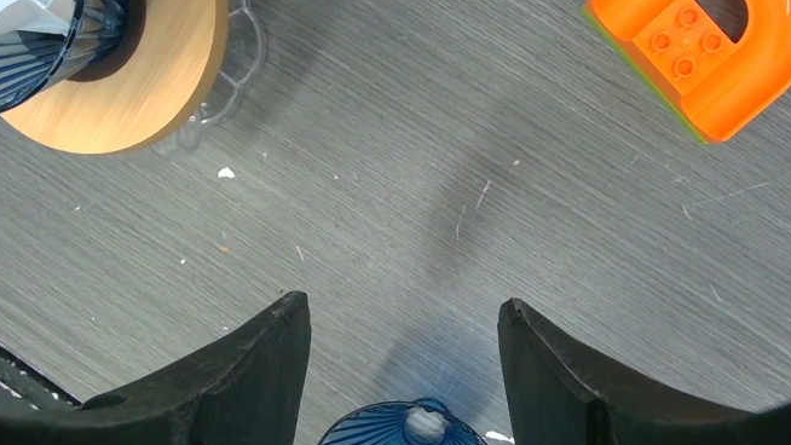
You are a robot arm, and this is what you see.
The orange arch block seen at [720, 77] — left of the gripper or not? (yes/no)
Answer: No
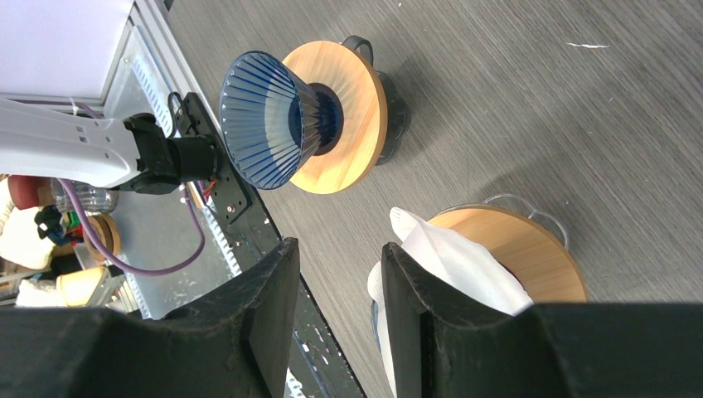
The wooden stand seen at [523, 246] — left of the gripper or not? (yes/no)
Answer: No
